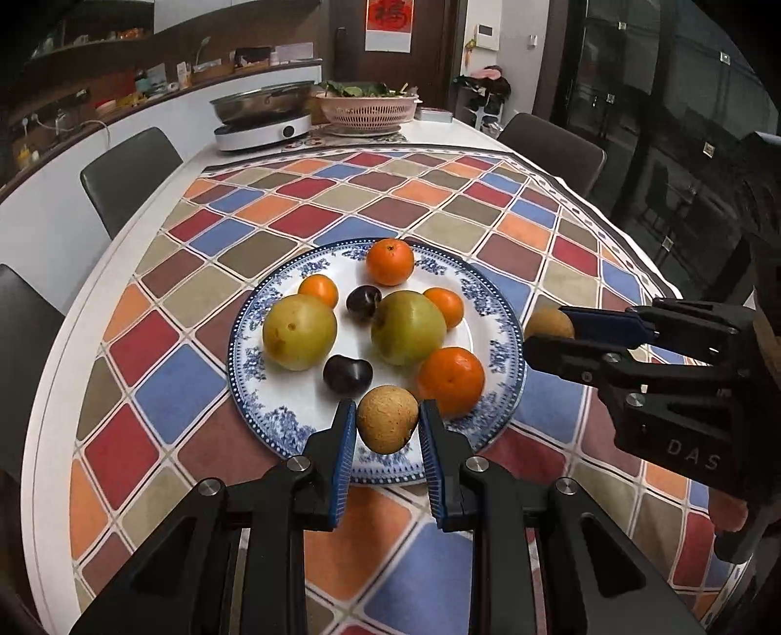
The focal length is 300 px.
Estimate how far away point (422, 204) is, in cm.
36.8
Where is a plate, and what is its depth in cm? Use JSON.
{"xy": [286, 406], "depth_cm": 17.6}
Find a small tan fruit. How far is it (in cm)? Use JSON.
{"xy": [386, 409], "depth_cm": 11.2}
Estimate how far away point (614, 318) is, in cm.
11.9
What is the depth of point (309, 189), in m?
0.391
